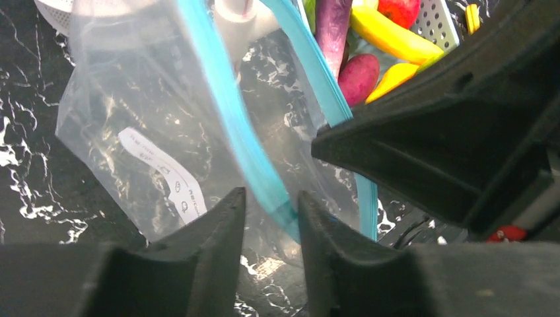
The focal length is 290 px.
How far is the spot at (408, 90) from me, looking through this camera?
11.9 cm.
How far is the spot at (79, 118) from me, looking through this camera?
34.4 cm.
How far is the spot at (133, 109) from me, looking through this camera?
35.5 cm.
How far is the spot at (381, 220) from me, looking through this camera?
39.6 cm.
